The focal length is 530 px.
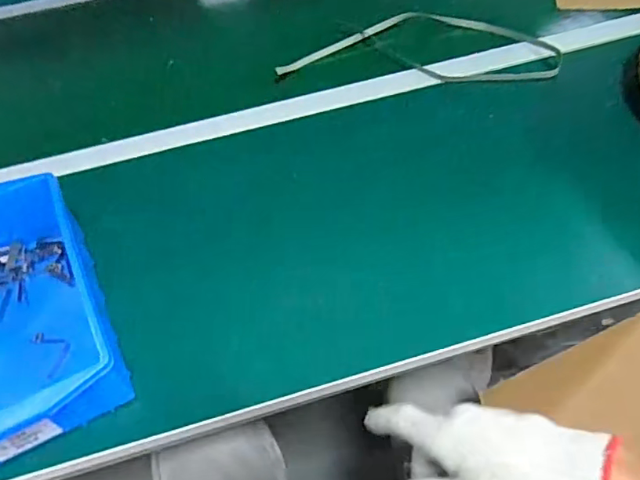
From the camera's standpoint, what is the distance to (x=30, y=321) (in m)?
0.493

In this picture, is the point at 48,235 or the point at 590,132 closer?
the point at 48,235

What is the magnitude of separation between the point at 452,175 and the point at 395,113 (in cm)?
11.1

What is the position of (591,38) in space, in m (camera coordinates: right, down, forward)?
(0.338, -0.251, 0.660)

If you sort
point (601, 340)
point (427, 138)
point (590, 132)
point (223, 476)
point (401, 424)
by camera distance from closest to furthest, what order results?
point (401, 424) → point (601, 340) → point (223, 476) → point (590, 132) → point (427, 138)

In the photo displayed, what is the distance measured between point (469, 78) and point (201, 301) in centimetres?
44.7

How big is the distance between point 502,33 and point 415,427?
0.554 metres

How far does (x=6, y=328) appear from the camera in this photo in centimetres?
49.0

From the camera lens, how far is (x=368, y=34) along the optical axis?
74.8 cm

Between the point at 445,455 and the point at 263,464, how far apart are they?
0.816ft

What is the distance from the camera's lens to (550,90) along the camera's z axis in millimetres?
649

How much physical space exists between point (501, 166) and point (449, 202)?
0.261ft

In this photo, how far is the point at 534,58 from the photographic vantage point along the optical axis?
2.205ft

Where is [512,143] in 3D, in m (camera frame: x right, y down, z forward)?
(0.245, -0.122, 0.672)

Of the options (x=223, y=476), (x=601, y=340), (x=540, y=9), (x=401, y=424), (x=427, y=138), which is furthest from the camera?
(x=540, y=9)

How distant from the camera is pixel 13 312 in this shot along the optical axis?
0.498m

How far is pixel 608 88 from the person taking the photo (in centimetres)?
61.8

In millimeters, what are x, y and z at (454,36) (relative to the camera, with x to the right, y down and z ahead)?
(183, -276, 721)

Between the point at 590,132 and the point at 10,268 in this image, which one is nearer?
the point at 10,268

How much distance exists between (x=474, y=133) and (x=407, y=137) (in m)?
0.085

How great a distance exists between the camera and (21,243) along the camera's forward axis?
53.8cm

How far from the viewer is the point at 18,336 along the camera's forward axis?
484 millimetres

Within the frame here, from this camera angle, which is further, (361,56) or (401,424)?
(361,56)
